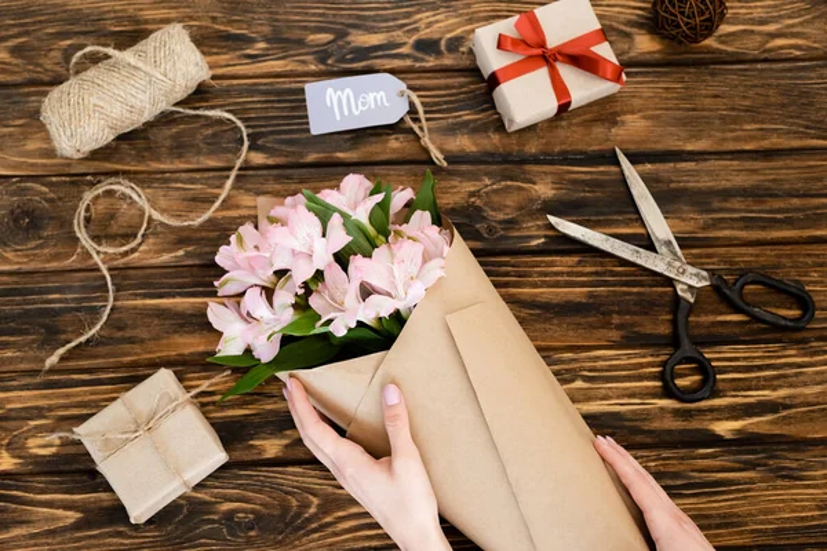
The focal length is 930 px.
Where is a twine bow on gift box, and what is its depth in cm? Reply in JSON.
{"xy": [141, 424], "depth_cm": 75.3}
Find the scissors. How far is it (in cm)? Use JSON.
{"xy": [687, 283], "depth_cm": 78.3}
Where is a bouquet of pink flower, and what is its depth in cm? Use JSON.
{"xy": [325, 276], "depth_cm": 62.2}
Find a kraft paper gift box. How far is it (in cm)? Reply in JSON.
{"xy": [152, 446], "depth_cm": 74.6}
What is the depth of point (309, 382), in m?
0.676
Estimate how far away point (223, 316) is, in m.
0.642
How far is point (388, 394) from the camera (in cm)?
66.3
